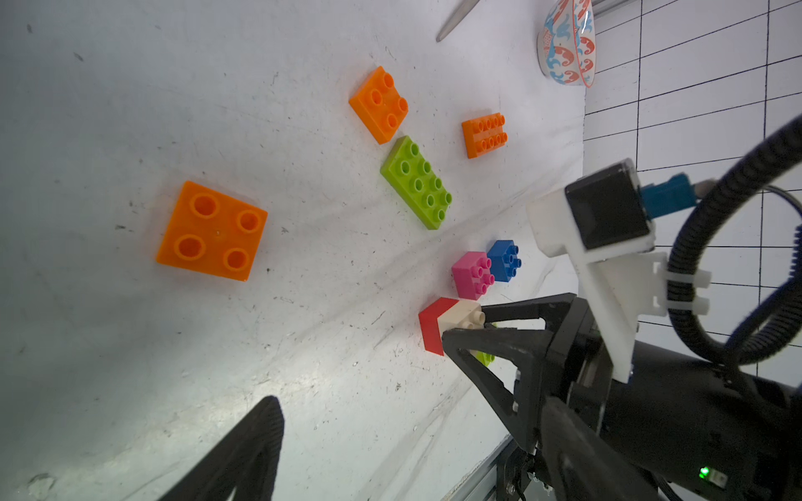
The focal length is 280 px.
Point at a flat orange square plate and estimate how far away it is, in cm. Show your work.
Pixel: (212, 232)
Edges: (200, 272), (225, 195)
Size in the image = sqrt((225 - 200)^2 + (272 - 195)^2) = 81 px
True size ≈ 3.1 cm
Distance = focal length * true size / size in the image = 280 * 3.1 / 81 = 10.7 cm
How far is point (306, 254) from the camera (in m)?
0.15
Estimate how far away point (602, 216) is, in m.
0.13
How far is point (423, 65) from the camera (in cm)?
22.0
